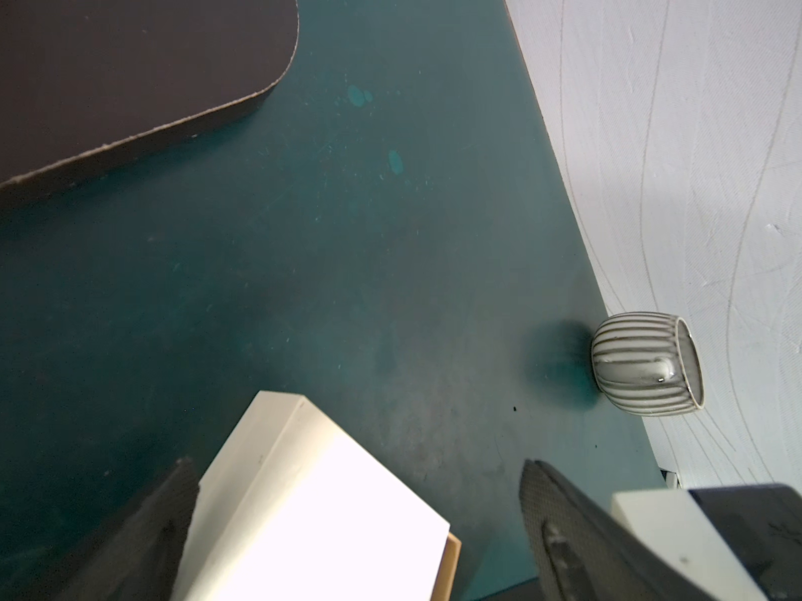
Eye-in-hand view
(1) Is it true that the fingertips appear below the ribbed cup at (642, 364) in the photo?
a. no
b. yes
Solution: b. yes
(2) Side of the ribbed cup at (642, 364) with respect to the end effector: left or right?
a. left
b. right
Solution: b. right
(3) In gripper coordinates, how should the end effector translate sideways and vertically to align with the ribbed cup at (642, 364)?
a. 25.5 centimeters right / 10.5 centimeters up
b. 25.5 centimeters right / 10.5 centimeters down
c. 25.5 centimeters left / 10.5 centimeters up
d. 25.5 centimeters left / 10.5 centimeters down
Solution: b. 25.5 centimeters right / 10.5 centimeters down
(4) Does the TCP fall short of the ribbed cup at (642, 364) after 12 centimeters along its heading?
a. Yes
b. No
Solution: a. Yes
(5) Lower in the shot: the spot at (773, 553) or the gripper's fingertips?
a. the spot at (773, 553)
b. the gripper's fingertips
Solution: a. the spot at (773, 553)
